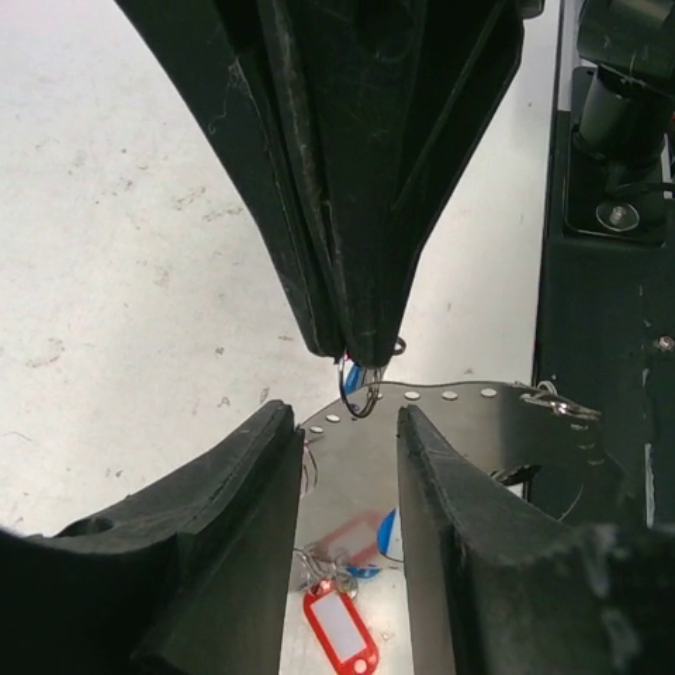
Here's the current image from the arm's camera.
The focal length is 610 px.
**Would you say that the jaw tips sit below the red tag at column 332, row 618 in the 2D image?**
No.

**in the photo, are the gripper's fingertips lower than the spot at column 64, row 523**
No.

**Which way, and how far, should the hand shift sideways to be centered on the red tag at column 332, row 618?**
About 1.1cm to the left.

